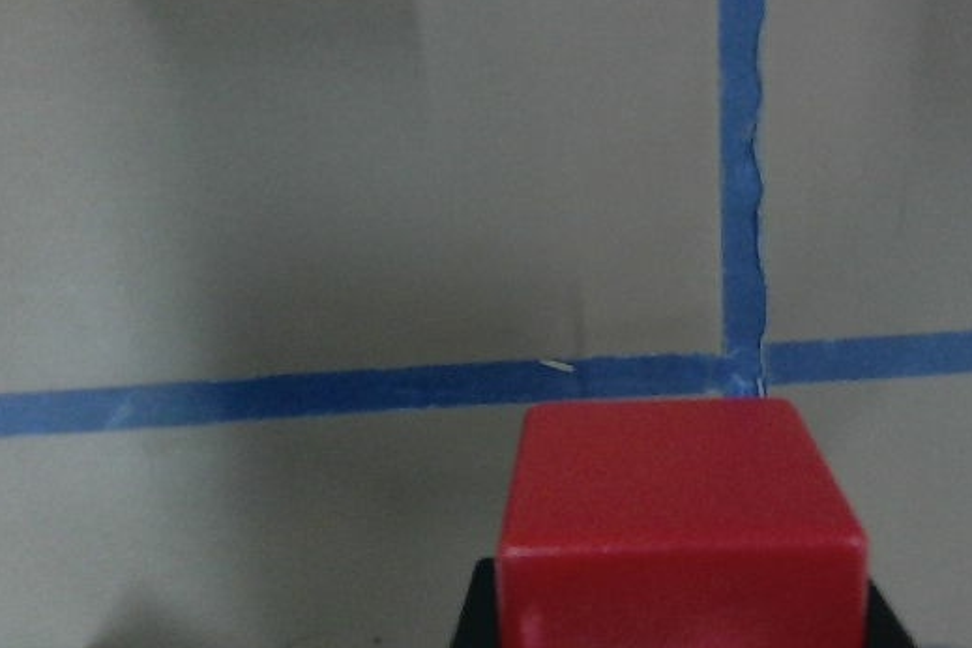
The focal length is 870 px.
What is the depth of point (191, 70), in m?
0.182
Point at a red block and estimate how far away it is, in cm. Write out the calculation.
Position in the image: (680, 560)
Endpoints: (499, 569), (866, 569)
Span in the image = 866 - 499 = 367 px
Real span ~ 4.9 cm
Depth = focal length * real span / span in the image = 870 * 4.9 / 367 = 11.6 cm
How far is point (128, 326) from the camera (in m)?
0.192
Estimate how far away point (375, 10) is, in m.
0.181
